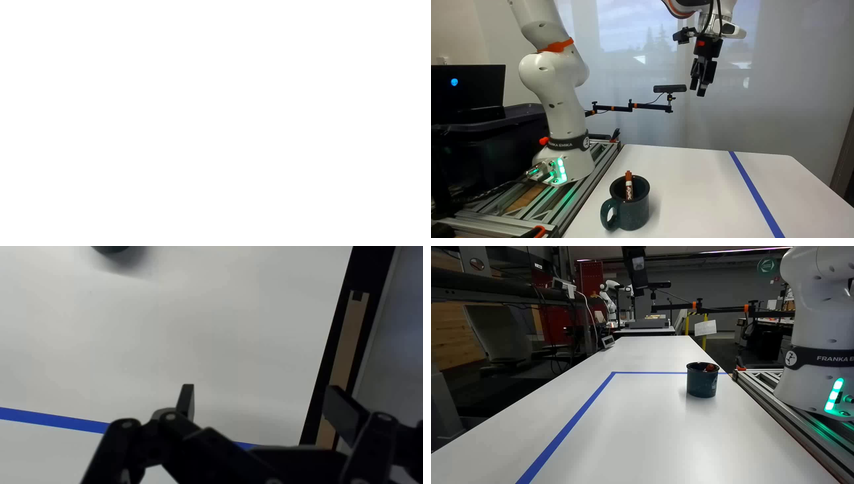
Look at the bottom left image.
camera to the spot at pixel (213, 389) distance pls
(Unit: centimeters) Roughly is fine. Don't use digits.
forty-seven centimetres
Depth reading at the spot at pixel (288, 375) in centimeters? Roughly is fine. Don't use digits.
forty-eight centimetres
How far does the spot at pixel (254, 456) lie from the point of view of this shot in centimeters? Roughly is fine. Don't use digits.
eight centimetres
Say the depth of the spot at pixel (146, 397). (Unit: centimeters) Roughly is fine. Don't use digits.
forty-seven centimetres
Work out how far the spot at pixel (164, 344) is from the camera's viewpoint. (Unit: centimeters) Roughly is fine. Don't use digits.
forty-five centimetres
